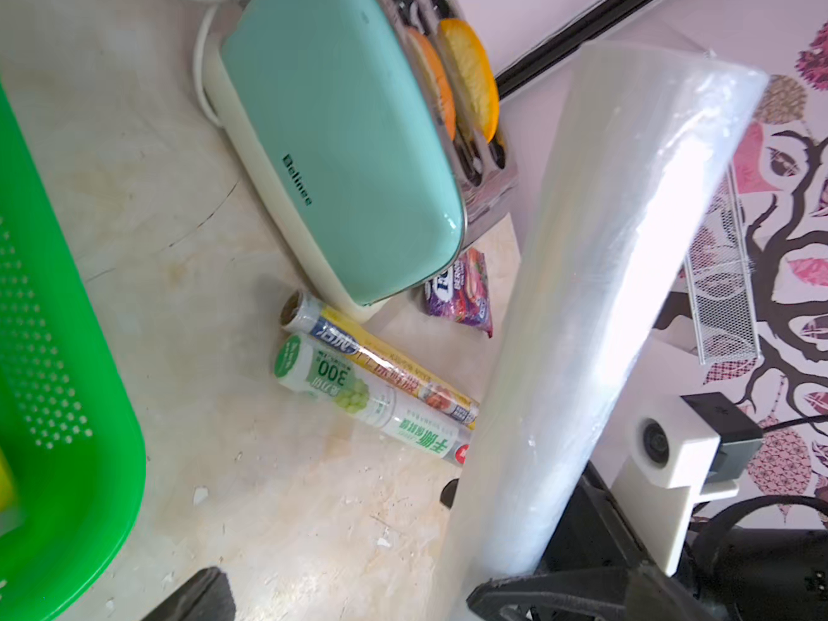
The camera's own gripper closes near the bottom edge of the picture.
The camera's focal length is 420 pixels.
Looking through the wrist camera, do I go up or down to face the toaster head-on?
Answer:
Up, in the camera frame.
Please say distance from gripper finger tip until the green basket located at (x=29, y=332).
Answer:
roughly 25.8 cm
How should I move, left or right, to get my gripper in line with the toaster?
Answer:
Should be left.
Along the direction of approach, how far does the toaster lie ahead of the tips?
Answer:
Still 32.5 cm.
